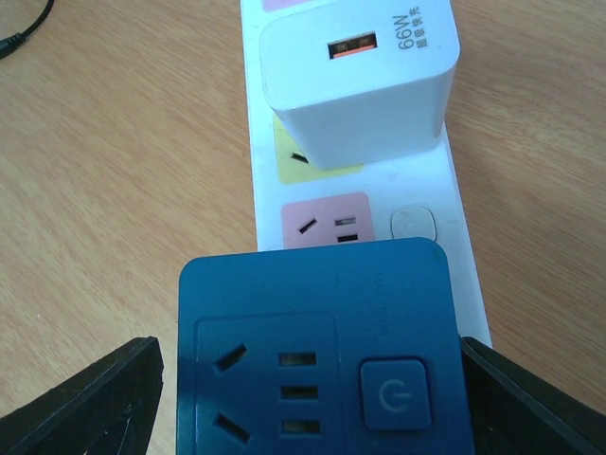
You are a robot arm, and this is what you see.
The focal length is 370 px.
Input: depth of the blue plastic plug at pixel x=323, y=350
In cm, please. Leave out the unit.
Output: 8
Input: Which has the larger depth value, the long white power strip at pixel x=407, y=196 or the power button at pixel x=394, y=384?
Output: long white power strip
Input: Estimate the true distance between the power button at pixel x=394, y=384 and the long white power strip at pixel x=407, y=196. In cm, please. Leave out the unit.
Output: 7
